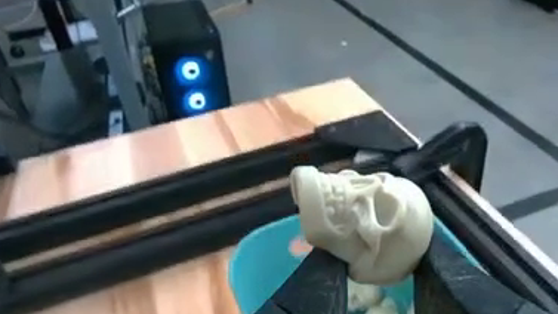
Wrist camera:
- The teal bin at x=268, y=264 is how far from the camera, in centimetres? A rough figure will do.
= 25
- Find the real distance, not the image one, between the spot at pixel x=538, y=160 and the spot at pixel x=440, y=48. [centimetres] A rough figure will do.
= 110
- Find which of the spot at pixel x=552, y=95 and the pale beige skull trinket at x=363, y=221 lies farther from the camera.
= spot at pixel x=552, y=95
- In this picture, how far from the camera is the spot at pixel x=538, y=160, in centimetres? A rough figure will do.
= 167
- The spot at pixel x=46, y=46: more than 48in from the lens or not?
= Yep.
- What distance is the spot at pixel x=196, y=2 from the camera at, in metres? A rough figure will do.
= 1.99
